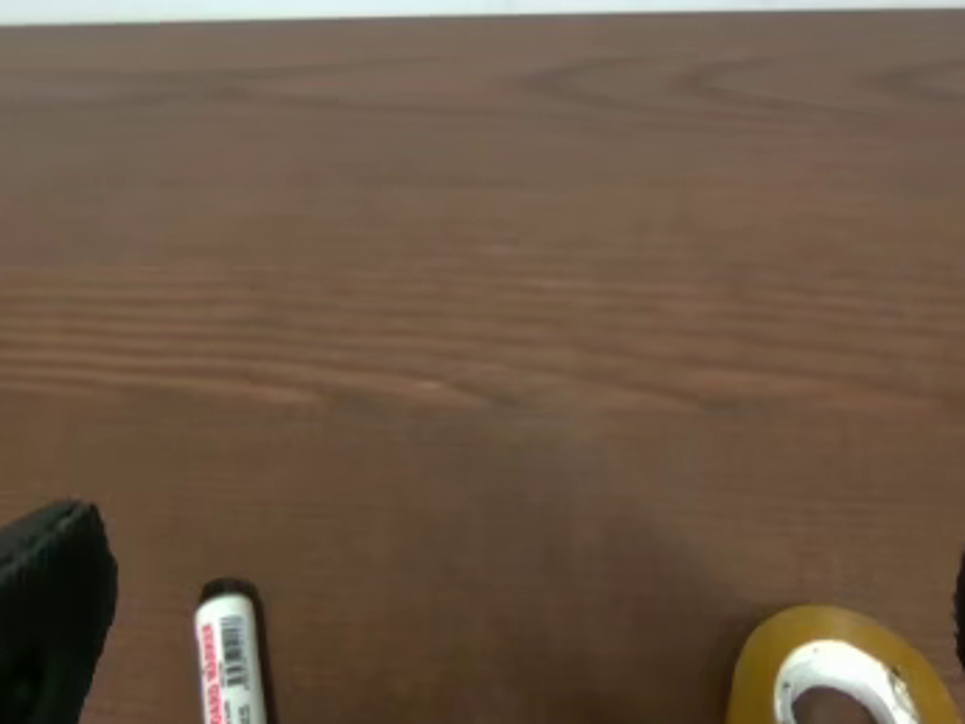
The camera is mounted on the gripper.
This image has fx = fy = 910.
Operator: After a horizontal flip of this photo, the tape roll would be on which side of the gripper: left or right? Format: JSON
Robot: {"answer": "left"}
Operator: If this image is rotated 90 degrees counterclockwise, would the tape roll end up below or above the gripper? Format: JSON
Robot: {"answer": "above"}
